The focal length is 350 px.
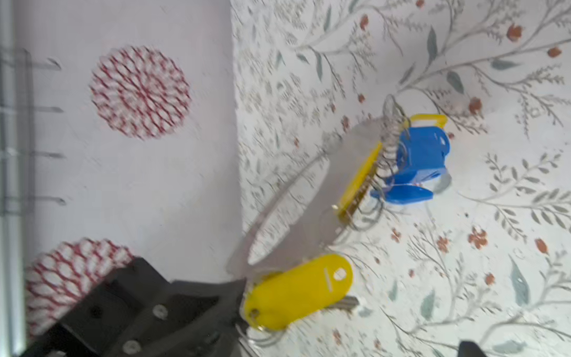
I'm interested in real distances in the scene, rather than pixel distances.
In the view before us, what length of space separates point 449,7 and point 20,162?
0.683 metres

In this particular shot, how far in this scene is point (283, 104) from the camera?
54.8 centimetres

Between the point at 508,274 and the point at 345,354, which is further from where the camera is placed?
the point at 345,354

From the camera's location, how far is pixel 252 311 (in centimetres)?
16.0

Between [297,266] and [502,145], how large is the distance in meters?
0.170

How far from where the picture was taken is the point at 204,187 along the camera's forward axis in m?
0.801

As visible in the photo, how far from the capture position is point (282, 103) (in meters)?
0.548

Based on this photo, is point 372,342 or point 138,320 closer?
point 138,320

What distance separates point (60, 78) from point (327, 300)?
2.352 feet

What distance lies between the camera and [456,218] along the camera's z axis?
10.44 inches

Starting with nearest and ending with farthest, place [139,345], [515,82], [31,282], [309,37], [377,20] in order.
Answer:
[139,345] → [515,82] → [377,20] → [309,37] → [31,282]

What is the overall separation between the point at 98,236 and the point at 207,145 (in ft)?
0.820

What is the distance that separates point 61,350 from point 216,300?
0.075m

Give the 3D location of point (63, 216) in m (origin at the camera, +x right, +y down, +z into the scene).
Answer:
(-0.378, 0.059, 0.704)

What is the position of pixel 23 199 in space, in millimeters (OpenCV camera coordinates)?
(-410, 28, 657)

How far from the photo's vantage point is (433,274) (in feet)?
0.960

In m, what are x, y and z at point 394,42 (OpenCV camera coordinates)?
(0.104, -0.122, 0.317)

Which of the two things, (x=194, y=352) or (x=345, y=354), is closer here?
(x=194, y=352)

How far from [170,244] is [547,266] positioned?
69.6cm

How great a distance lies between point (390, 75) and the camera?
12.75 inches

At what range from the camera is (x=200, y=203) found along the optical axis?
79.7cm

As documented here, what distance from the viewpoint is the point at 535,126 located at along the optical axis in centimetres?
20.3

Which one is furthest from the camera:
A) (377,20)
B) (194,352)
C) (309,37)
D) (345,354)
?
(309,37)
